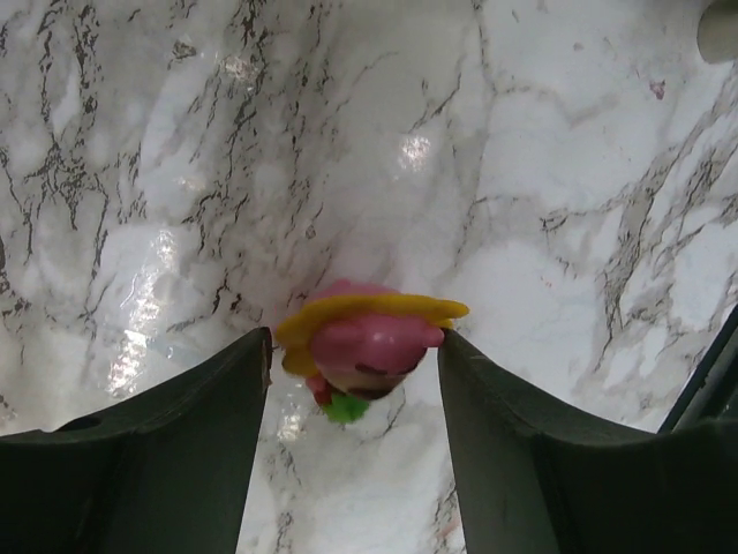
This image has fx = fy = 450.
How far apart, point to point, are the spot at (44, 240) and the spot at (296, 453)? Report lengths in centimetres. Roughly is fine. About 12 centimetres apart.
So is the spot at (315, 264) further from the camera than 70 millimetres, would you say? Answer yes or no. Yes
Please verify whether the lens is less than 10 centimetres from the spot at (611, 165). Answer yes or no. No
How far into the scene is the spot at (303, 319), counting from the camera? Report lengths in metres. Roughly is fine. Its depth is about 0.14 metres.
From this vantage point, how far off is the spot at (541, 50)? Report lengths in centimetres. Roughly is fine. Somewhere near 17 centimetres.
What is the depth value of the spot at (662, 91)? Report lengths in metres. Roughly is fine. The spot at (662, 91) sits about 0.19 metres away.
